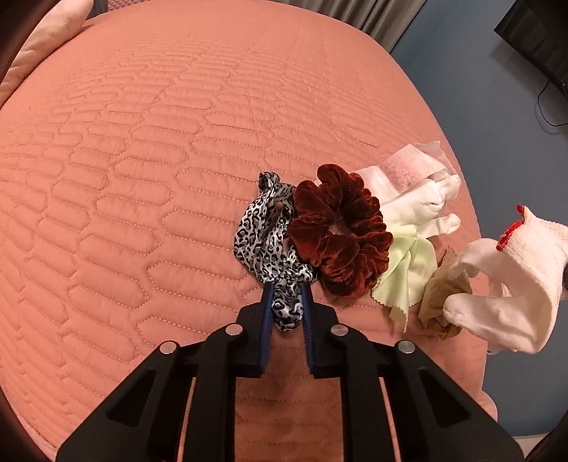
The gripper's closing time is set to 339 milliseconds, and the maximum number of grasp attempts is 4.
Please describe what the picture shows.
A black two-fingered gripper is positioned at a leopard-print piece of fabric, beside a dark red scrunchie and several pale cloth items on a pink quilted surface.

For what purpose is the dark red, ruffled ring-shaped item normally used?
Tying back hair

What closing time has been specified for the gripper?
The specified closing time is 339 milliseconds.

Work out how far the pink quilted bed near (141, 177) is from the camera's viewpoint.
Looks like 13.1 centimetres.

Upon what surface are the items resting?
A pink quilted cover

dist the leopard-print scrunchie near (266, 234) to the pink-white wrapper near (405, 166)?
Close to 12.4 centimetres.

Please identify which of the pink-white wrapper near (405, 166) and the leopard-print scrunchie near (266, 234) is nearest the camera.
I'd say the leopard-print scrunchie.

